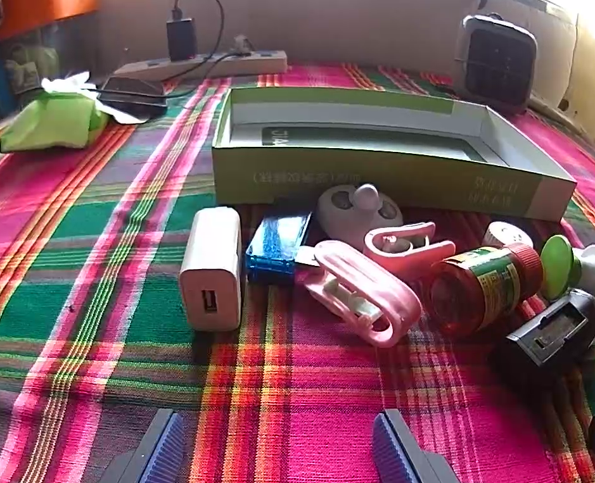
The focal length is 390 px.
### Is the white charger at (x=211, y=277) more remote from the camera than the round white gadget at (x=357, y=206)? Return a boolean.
False

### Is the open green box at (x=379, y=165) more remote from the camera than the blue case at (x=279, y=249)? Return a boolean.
True

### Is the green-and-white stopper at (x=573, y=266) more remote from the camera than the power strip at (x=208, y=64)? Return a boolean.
False

